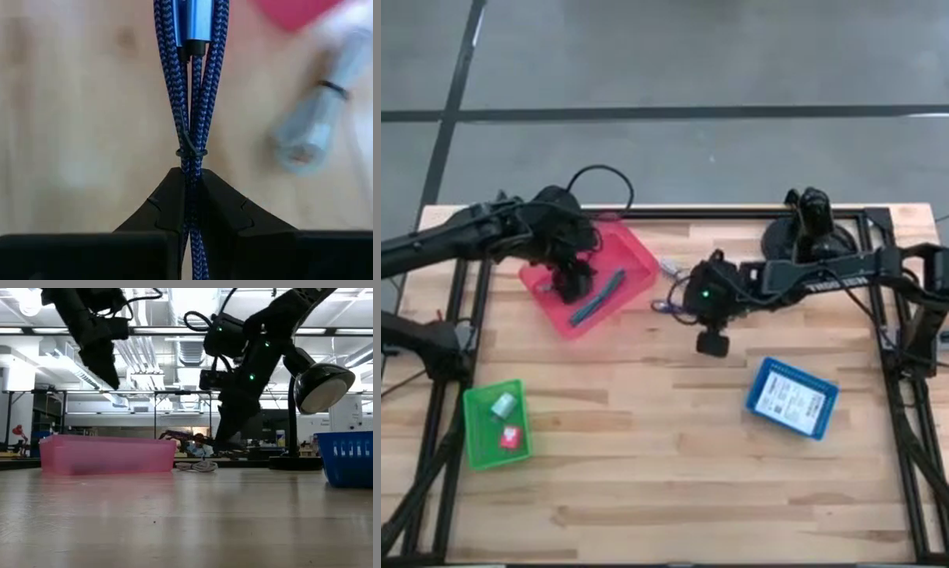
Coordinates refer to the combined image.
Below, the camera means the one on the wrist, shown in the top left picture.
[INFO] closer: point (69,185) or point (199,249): point (199,249)
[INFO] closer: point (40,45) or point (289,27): point (40,45)
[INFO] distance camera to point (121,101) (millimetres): 159
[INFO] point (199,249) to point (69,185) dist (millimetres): 91
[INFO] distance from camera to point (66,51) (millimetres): 157
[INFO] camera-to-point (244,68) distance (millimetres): 179
